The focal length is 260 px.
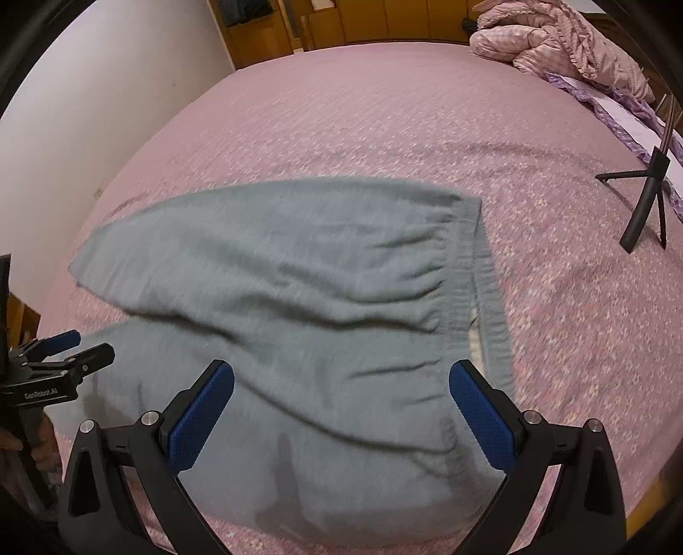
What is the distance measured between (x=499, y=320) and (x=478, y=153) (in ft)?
0.730

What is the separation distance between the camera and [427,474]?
131mm

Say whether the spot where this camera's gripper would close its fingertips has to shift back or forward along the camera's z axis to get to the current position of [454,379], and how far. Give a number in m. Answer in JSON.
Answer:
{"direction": "back", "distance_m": 0.023}

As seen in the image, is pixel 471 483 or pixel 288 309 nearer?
pixel 471 483

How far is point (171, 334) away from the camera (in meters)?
0.207

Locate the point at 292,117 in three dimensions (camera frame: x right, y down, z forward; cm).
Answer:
(-8.1, -30.6, 38.6)

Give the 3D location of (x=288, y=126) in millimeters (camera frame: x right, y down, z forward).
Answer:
(-81, -268, 365)

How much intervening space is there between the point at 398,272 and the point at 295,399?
11.9 cm

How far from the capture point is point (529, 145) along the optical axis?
269 mm

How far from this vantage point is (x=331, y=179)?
266 mm

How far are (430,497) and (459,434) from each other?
47mm

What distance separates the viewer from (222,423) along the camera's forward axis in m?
0.166

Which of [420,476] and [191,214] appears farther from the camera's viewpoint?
[191,214]

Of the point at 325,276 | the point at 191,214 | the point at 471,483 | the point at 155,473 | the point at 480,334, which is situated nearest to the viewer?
the point at 155,473

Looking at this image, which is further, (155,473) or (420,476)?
(420,476)

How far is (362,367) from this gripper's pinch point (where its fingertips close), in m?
0.046

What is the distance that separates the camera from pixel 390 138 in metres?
0.298

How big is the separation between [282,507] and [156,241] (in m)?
0.328

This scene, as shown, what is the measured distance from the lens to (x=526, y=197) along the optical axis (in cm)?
22.5

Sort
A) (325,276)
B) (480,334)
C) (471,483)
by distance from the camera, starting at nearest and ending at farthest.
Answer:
(471,483) < (480,334) < (325,276)

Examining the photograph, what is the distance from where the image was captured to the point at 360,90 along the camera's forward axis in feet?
1.365

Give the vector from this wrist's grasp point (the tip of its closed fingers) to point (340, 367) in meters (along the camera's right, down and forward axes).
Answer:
(0.000, 0.015, 0.044)

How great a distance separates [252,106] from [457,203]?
1.745ft

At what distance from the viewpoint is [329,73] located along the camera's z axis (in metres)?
0.537

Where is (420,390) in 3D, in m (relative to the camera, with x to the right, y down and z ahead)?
(0.053, 0.064, 0.158)

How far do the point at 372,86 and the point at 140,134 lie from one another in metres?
1.754

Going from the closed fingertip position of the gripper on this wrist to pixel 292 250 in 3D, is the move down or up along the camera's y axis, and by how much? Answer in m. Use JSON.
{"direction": "up", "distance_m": 0.072}
